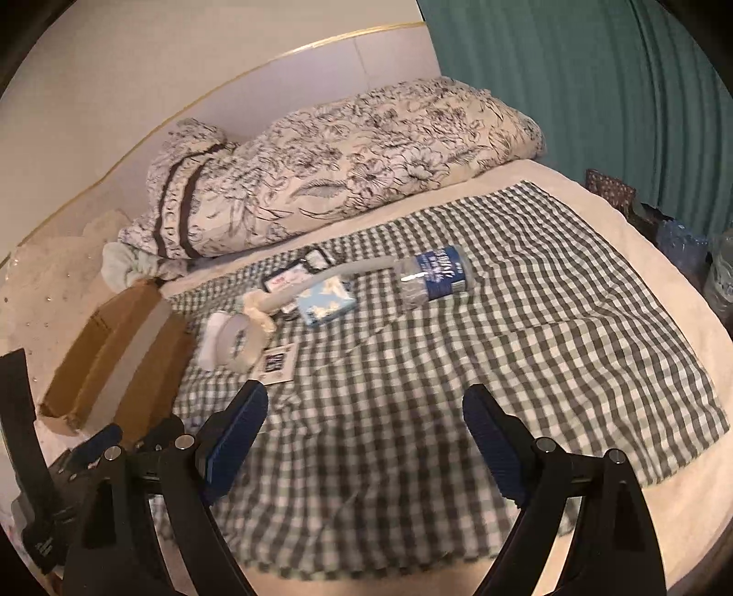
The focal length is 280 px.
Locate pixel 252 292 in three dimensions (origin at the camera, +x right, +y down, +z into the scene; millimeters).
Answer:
(-158, -21, 372)

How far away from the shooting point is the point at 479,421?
3.65 inches

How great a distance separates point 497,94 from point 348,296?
4.293 ft

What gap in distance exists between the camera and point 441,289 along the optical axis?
311mm

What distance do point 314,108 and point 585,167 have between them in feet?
5.157

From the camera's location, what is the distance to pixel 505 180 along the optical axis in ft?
1.714

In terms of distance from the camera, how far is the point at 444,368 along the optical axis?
0.265 meters

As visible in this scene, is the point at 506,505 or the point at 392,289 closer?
the point at 506,505

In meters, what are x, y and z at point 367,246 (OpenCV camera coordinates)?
(0.002, -0.106, 0.483)

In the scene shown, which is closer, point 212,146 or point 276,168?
point 276,168

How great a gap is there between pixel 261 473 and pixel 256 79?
1.385m

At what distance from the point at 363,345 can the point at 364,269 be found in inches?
5.16

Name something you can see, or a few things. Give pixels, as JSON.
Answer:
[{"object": "teal curtain", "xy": [595, 91]}]

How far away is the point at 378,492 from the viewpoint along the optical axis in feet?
0.622

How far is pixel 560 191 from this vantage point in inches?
16.52

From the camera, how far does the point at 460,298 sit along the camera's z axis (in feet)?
1.009

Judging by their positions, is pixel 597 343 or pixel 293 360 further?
pixel 293 360

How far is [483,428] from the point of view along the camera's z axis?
8.9 centimetres
